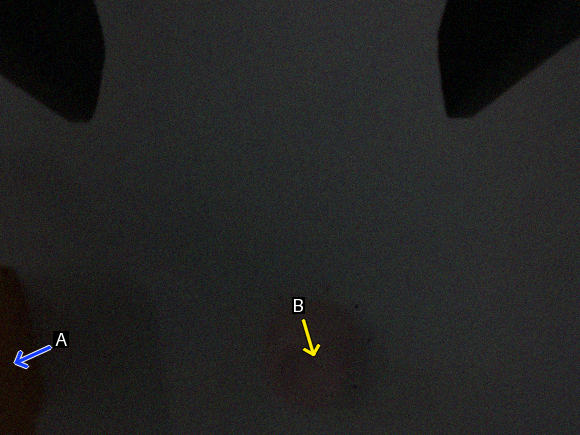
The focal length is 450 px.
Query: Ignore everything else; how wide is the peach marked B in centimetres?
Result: 7.9
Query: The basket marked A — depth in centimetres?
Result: 33.5
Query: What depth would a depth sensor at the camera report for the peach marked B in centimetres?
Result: 32.9
